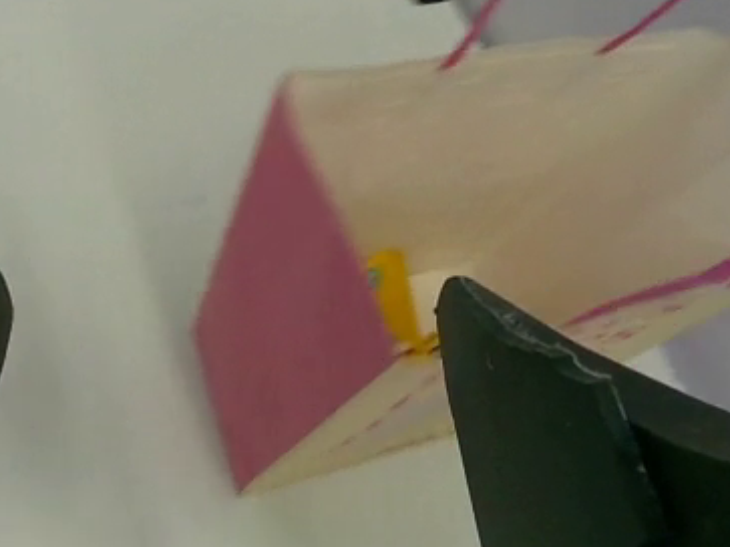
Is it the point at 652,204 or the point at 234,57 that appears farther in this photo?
the point at 234,57

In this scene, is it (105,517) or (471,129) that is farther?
(105,517)

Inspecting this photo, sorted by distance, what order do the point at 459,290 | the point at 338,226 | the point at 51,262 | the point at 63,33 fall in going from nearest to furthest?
1. the point at 459,290
2. the point at 338,226
3. the point at 51,262
4. the point at 63,33

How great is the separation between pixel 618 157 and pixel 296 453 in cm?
21.1

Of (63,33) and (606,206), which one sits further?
(63,33)

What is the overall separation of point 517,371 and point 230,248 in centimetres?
27.2

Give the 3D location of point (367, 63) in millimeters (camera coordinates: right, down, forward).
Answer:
(2, -172, 639)

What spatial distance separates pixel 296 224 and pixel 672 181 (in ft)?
0.624

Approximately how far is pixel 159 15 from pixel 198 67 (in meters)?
0.060

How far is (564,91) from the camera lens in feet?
1.186

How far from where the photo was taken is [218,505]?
1.499ft

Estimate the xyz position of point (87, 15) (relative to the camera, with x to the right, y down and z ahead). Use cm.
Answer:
(-21.6, -20.2, 58.0)

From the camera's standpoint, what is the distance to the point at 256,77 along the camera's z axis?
0.600 m

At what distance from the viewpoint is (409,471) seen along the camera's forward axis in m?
0.500

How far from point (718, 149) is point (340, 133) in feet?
0.529

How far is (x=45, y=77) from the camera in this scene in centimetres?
54.5

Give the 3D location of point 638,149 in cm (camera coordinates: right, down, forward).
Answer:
(12.9, -5.9, 39.0)

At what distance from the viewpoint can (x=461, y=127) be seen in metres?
0.357

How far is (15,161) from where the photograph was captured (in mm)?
510

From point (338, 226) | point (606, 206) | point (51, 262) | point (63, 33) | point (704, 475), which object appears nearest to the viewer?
point (704, 475)

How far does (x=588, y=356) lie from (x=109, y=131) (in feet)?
1.619

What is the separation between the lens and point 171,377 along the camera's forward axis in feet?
1.574

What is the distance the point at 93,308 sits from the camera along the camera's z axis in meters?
0.483
